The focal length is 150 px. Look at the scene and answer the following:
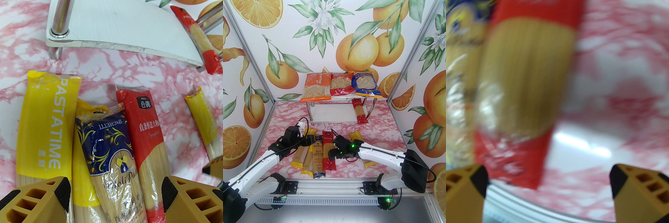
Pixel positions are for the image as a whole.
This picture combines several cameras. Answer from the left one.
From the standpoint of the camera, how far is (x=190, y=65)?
42.3cm

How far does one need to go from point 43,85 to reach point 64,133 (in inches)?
2.91

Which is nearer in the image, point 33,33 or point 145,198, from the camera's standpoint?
point 145,198

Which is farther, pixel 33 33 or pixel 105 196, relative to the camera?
pixel 33 33

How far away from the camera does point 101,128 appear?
17.6 centimetres

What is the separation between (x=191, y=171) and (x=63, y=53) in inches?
15.30

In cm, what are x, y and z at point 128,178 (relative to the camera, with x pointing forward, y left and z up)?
(18.2, -2.3, -9.0)

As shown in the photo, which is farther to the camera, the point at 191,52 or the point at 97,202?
the point at 191,52

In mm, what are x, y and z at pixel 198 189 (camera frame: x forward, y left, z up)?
(64, -51, -46)

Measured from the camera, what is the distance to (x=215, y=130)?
0.342m

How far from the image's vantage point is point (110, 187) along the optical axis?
16.7 centimetres

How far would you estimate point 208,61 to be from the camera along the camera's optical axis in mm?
329

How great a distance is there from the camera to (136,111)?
0.739 feet

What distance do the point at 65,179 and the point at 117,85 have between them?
0.215 metres

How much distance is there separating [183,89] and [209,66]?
4.53 inches

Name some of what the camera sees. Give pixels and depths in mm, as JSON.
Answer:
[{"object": "wide yellow pack", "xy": [42, 131], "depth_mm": 175}]

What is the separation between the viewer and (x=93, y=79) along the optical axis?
25.9 centimetres

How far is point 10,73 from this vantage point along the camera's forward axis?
197 mm
